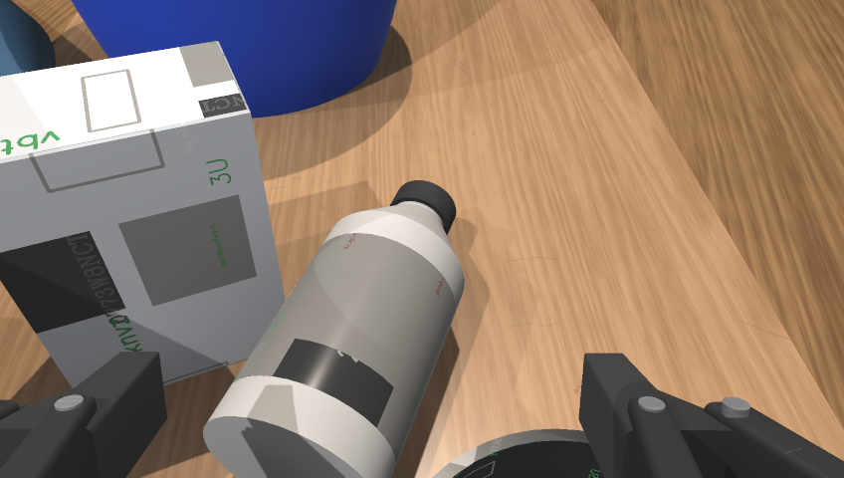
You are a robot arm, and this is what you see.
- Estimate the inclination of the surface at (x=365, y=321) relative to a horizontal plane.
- 17°.
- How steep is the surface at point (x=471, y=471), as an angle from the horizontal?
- 83°.
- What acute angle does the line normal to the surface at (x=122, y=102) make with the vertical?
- 0°.
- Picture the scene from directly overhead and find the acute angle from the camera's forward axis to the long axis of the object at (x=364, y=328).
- 17°.
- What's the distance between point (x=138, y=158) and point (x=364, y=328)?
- 0.087 metres.
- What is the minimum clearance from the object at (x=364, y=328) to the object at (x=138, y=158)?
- 0.004 metres.
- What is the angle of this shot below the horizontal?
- 45°.
